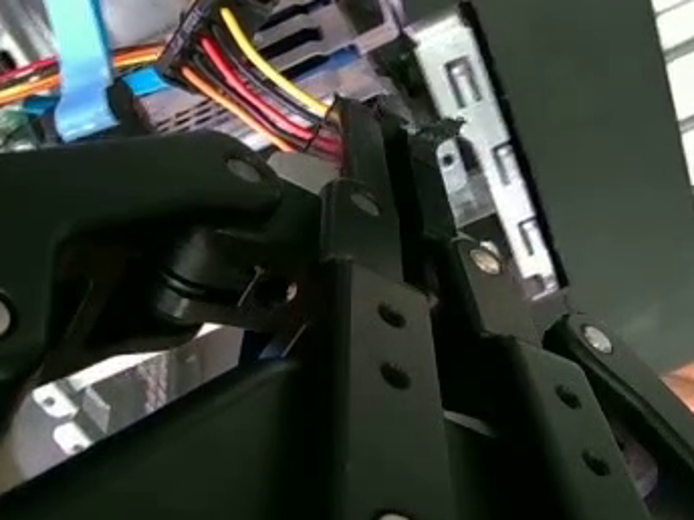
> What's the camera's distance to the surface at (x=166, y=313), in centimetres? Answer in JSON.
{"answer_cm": 10.7}
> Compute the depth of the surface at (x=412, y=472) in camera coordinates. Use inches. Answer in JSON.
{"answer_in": 2.9}
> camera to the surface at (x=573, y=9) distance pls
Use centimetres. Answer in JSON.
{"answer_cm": 16.3}
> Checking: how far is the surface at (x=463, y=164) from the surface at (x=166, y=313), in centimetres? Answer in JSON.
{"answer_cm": 10.7}
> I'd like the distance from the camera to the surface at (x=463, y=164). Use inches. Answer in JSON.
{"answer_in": 7.7}
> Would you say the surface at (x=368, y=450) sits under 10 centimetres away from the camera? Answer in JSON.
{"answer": true}
